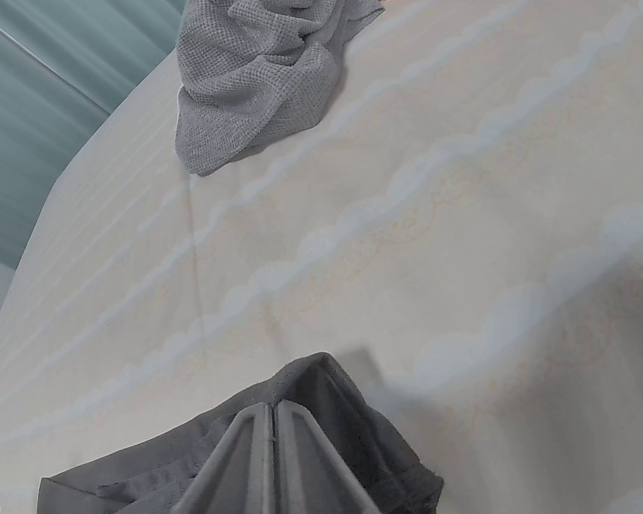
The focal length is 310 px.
Query: Which is the more distant of the spot at pixel 45,52 and the spot at pixel 230,164?
Result: spot at pixel 45,52
Query: What's the depth of the spot at pixel 330,168 in this frame in cm? Digits only.
Result: 17.8
Query: For this image, determine the depth of the spot at pixel 447,261. I need it in cm. Digits only.
Result: 12.2
Query: Depth-wise, the spot at pixel 39,331 or the spot at pixel 239,374: which comes first?
Result: spot at pixel 239,374
Query: Tell me the distance between the camera and the spot at pixel 45,371. I need it in cm. Digits only.
Result: 26.7
Query: Report the point-to-point distance between the spot at pixel 447,261 and the spot at pixel 45,371. I need it in cm. Digits only.
Result: 42.5
